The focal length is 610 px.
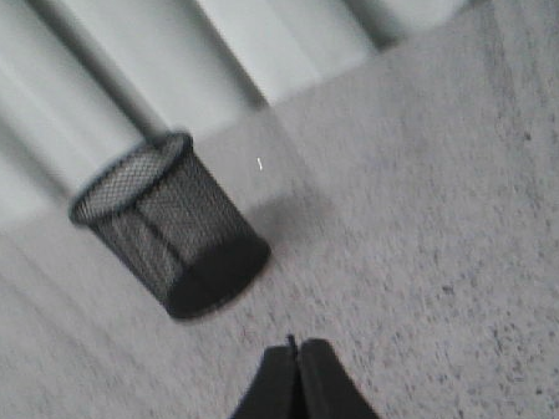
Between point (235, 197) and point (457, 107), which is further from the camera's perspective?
point (235, 197)

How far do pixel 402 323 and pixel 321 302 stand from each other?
5.9 centimetres

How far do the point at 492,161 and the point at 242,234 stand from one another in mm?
161

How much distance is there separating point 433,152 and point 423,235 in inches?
3.28

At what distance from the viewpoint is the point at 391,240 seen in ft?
1.136

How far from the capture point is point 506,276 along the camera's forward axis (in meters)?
0.277

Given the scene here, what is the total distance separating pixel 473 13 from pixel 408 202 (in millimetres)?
261

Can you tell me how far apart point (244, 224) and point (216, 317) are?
0.065 m

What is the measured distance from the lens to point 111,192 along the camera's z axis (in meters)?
0.411

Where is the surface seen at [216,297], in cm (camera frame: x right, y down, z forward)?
(-4.0, 5.6, 38.6)

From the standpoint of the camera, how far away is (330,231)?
39.0 centimetres

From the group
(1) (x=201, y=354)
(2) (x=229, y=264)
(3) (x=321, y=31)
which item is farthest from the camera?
(3) (x=321, y=31)

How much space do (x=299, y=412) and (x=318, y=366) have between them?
0.012m

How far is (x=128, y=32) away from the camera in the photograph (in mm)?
645

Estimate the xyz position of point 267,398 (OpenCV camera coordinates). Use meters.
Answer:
(-0.002, 0.028, 0.090)

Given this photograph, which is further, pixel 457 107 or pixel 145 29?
pixel 145 29

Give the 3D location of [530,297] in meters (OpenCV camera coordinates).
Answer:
(0.109, 0.038, 0.260)

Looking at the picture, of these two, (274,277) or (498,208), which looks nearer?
(498,208)

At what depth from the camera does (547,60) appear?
409mm

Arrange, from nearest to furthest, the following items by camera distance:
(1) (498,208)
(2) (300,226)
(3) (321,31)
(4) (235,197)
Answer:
(1) (498,208), (2) (300,226), (4) (235,197), (3) (321,31)

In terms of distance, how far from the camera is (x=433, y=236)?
0.328m

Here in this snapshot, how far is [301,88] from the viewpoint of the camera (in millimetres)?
633

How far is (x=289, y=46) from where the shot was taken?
62.3cm
